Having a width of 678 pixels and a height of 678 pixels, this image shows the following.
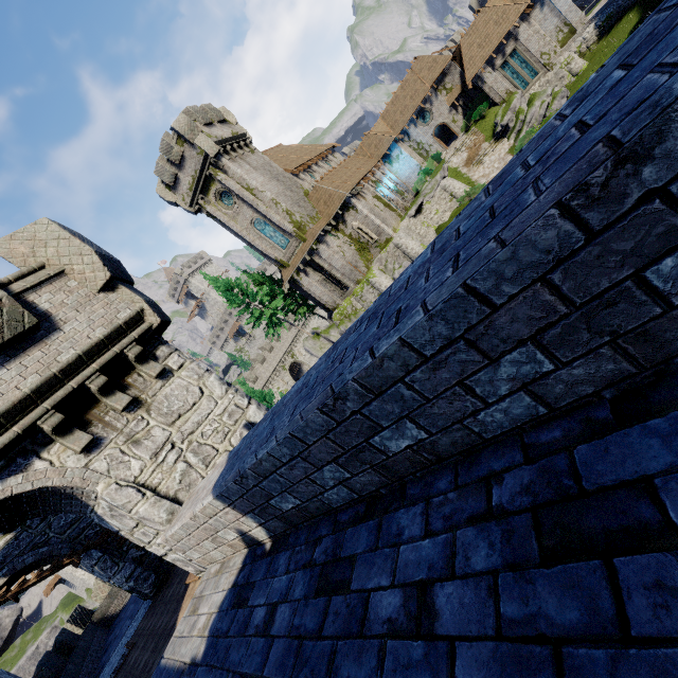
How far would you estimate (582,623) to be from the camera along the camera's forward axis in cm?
129

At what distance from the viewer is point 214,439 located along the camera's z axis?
25.3 feet

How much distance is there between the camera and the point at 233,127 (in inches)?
1248

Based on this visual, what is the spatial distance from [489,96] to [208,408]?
4366 centimetres

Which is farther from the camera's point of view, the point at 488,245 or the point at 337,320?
the point at 337,320

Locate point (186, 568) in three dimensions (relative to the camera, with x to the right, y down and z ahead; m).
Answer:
(-3.42, 5.16, 7.62)

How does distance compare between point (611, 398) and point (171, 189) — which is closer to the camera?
point (611, 398)

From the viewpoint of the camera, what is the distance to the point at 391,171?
1657 inches

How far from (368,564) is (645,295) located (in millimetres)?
2439

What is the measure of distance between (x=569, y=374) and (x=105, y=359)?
801 centimetres

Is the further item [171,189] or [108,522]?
[171,189]

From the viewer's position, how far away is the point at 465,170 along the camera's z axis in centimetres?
3547

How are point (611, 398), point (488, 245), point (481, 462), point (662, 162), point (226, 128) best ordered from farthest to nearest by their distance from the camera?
point (226, 128) > point (481, 462) > point (611, 398) > point (488, 245) > point (662, 162)

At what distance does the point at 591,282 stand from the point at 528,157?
81 centimetres

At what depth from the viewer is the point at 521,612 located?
1.48 metres

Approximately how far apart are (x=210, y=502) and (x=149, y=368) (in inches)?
180

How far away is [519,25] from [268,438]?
146 ft

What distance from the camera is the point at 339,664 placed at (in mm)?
2176

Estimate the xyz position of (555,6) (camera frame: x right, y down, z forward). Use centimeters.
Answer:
(2057, -3153, 3219)

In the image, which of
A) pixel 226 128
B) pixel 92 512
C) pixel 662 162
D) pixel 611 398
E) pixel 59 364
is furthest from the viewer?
pixel 226 128

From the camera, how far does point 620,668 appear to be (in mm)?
1131

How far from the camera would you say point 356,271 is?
31.4 m

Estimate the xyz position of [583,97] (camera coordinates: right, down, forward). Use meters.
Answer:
(1.19, -1.17, 1.65)
